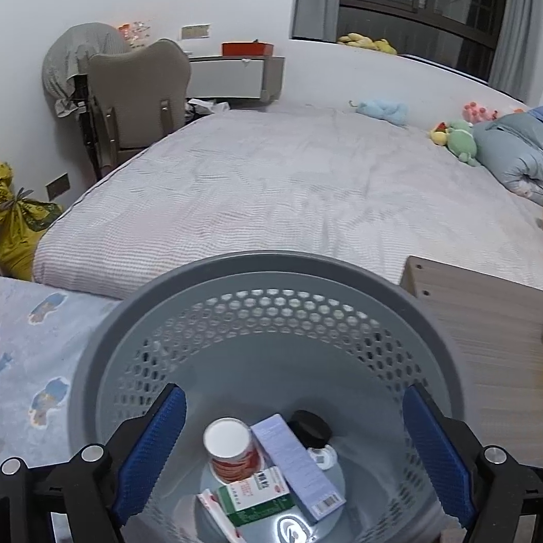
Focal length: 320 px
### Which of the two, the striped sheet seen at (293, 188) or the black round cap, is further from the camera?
the striped sheet

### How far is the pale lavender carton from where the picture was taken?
about 35.7 centimeters

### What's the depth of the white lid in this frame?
about 32.1 centimeters

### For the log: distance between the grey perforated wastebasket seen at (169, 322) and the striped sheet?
about 48.1 centimeters

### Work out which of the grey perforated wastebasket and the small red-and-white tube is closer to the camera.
the grey perforated wastebasket

